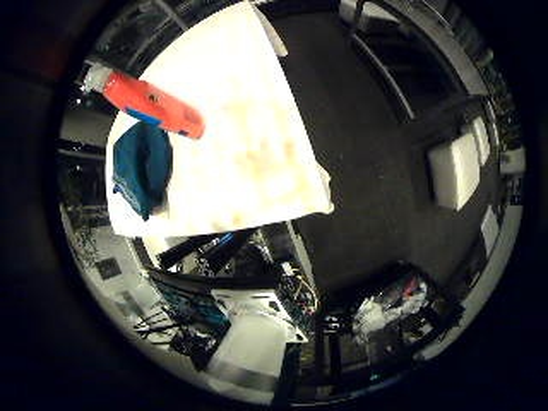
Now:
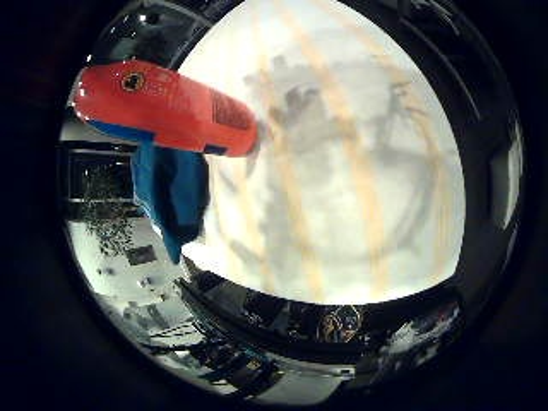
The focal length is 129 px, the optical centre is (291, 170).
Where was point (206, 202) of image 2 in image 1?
[170, 176]
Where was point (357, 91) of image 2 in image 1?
[251, 103]
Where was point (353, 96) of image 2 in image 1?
[249, 106]
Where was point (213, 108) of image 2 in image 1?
[182, 113]
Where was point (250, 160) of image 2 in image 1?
[199, 141]
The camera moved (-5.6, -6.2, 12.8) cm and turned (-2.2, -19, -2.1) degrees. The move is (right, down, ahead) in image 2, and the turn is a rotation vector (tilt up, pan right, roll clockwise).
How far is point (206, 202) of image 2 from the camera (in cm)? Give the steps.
Match in image 1: (170, 176)
Lens distortion: too large to triangulate
Depth by eye ≈ 18.8 cm
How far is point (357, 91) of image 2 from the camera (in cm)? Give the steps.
Match in image 1: (251, 103)
Lens distortion: too large to triangulate
Depth by eye ≈ 10.0 cm
